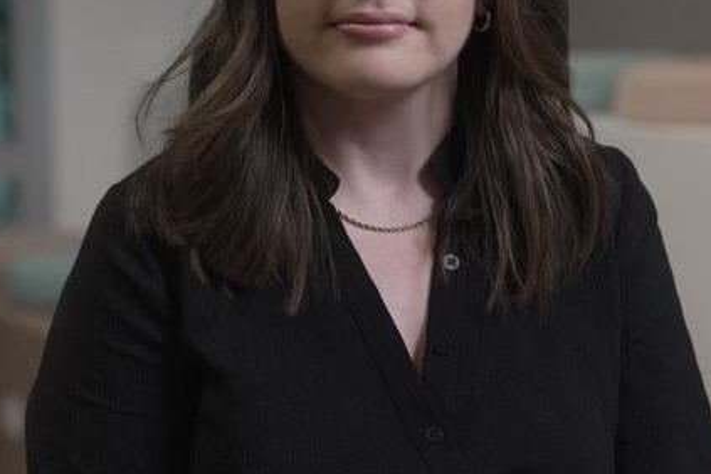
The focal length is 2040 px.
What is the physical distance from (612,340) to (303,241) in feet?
0.84

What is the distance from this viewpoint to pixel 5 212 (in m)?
6.06

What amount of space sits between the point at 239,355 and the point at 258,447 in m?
0.07

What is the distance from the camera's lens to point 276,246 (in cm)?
150

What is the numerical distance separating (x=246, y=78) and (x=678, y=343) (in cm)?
40

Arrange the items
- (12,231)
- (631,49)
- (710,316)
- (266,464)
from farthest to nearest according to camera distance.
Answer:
(12,231) → (631,49) → (710,316) → (266,464)

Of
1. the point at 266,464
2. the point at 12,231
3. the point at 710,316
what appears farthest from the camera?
the point at 12,231

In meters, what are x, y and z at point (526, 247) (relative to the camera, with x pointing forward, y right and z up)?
(1.57, 0.13, -0.01)

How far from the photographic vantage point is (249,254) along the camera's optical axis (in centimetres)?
150

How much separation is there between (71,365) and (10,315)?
3.42m

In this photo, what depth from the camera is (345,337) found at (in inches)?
59.4

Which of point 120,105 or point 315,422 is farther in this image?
point 120,105

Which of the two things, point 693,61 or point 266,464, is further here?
point 693,61

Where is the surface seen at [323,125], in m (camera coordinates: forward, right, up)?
(1.58, -0.02, 0.09)

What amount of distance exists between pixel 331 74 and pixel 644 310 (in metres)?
0.32

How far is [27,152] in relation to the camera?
6.02 m

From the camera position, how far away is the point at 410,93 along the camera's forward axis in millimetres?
1576

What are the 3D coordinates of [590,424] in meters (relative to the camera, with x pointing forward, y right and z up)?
(1.53, 0.18, -0.14)

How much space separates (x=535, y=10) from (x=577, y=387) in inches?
11.9

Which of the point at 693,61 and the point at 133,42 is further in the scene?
the point at 133,42

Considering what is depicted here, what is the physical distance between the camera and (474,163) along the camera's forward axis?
5.26 ft

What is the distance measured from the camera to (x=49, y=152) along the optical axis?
600cm

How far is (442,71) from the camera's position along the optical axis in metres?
1.60
